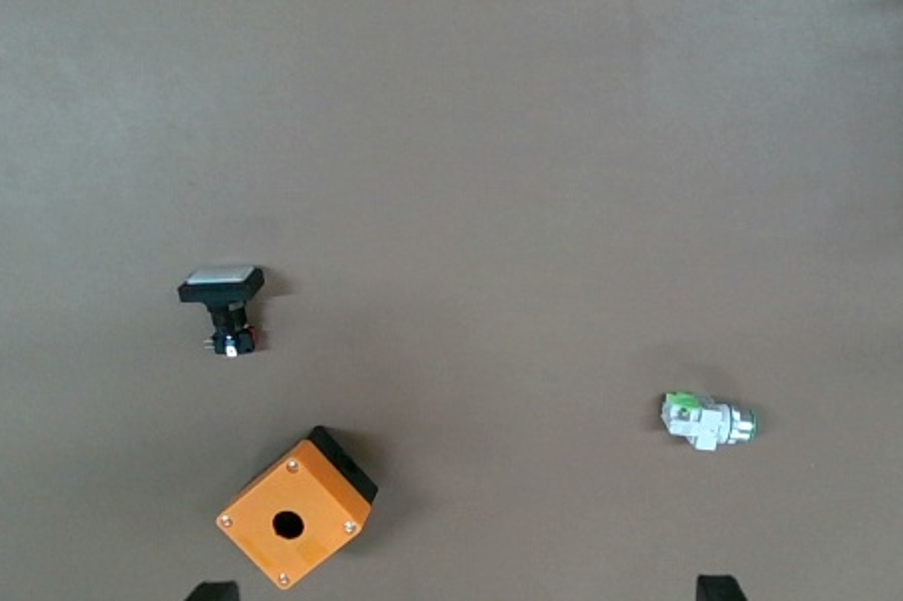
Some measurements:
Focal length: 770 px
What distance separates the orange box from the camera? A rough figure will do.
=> 0.53 m
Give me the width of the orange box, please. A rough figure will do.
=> 0.09 m
